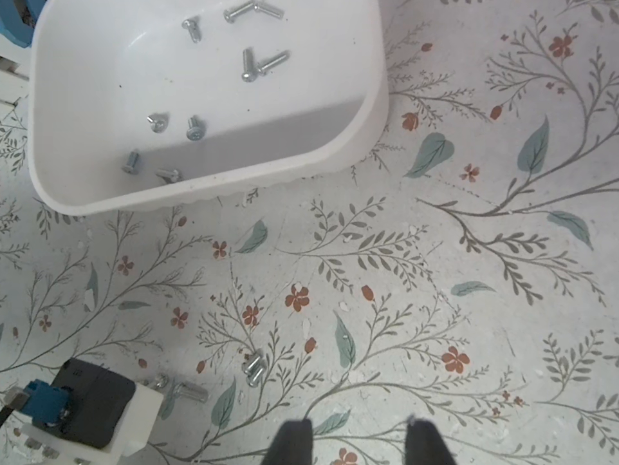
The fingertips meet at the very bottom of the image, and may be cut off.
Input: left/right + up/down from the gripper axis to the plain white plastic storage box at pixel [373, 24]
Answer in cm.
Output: You'd move 0.7 centimetres right and 6.4 centimetres up.
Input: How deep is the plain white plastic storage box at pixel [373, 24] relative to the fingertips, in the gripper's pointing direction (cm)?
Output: 17.8 centimetres in the pointing direction.
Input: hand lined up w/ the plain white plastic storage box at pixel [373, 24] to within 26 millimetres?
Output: No.
